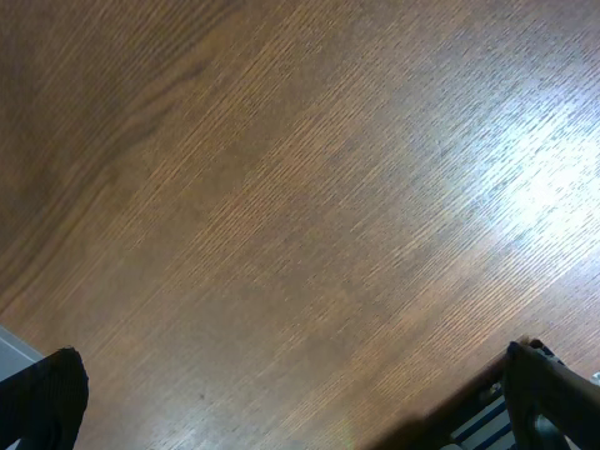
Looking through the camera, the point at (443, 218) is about 29 cm away.
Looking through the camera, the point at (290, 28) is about 25 cm away.
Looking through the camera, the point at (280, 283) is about 30 cm away.
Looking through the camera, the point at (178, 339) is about 32 cm away.
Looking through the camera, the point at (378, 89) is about 26 cm away.
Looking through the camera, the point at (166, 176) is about 27 cm away.
